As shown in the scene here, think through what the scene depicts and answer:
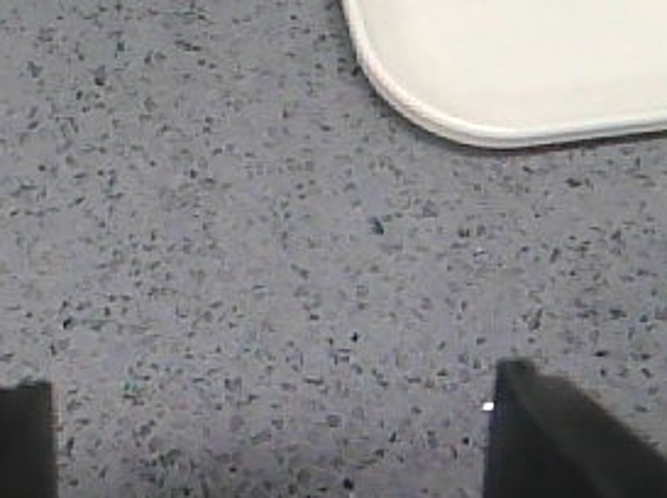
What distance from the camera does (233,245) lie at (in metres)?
0.267

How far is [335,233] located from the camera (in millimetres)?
272

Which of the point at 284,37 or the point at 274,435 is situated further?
the point at 284,37

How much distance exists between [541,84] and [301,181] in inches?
2.63

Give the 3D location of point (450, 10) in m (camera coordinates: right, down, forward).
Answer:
(0.030, -0.061, 0.303)

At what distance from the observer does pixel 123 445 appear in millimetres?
244

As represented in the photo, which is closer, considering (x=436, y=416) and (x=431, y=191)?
(x=436, y=416)

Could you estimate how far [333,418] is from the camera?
0.253 m

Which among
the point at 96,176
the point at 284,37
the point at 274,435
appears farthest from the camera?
the point at 284,37

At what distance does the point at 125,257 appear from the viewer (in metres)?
0.262

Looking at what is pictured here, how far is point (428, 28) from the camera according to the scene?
30.0 centimetres

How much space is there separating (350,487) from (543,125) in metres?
0.096

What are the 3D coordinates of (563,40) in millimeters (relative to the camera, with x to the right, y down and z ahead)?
(58, -53, 304)

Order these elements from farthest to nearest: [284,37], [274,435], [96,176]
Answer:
[284,37] > [96,176] > [274,435]

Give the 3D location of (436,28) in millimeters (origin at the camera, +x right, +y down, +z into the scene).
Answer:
(26, -56, 300)

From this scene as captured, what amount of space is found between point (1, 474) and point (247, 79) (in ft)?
0.643

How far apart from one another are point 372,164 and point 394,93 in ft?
0.057

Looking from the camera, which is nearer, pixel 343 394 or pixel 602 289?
pixel 343 394

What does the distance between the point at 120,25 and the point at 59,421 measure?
0.100m

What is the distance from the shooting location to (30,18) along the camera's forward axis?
0.937 feet

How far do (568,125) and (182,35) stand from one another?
0.312 ft

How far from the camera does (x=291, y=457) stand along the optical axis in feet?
0.813

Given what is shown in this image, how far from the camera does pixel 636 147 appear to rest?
0.294 metres
